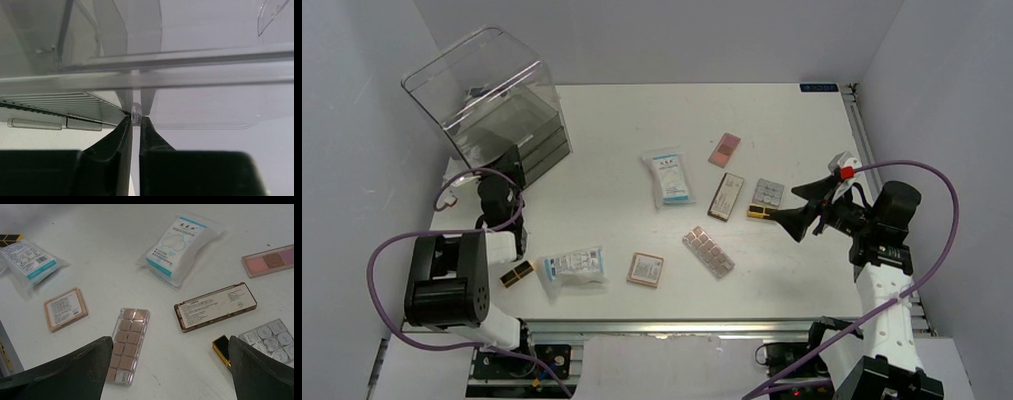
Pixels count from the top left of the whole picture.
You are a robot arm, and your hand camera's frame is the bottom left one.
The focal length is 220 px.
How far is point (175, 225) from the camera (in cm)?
42.7
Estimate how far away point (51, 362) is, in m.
0.096
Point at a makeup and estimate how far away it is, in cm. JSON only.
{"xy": [216, 307], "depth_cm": 36.0}
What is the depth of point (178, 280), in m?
0.395
